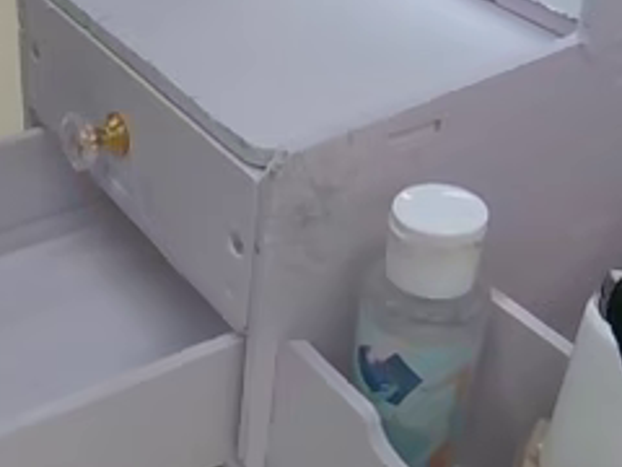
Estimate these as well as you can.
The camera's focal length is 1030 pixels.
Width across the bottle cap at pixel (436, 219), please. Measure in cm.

2.1 cm

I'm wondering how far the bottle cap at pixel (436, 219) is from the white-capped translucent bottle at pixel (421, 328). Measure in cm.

2.8 cm

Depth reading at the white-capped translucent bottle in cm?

24.9 cm

